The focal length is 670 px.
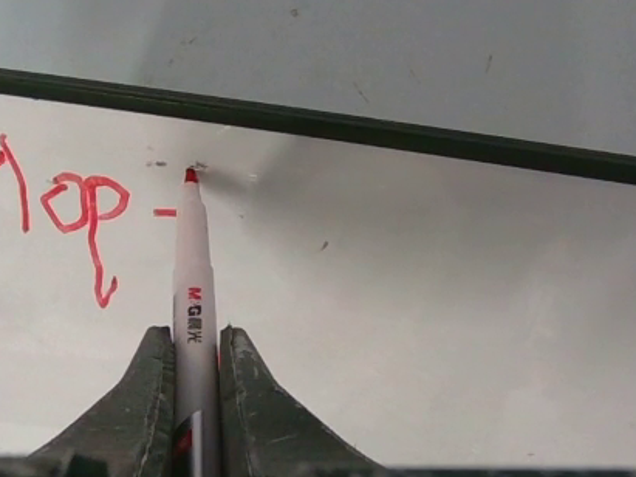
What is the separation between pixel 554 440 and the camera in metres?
0.242

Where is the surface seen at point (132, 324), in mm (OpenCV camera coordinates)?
(-64, 30, 222)

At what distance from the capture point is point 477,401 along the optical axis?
0.233 m

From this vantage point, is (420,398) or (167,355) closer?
(167,355)

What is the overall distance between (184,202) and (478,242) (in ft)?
0.267

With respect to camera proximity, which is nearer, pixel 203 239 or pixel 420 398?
pixel 203 239

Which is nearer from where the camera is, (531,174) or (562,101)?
(531,174)

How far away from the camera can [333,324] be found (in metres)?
0.215

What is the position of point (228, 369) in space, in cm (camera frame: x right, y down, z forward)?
(-1.6, 2.2, 11.2)

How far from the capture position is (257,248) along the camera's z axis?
198mm

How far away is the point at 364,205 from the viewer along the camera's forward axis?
0.612 ft

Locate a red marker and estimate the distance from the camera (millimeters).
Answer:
(194,281), 151 millimeters

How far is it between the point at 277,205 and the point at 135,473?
0.408 feet

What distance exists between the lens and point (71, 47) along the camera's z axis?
35.9cm

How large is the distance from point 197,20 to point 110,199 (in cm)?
20.7

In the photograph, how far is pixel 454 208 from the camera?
18.6 cm

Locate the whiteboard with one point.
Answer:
(503,312)

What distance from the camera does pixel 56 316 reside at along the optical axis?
8.76 inches

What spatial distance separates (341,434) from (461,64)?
0.702ft
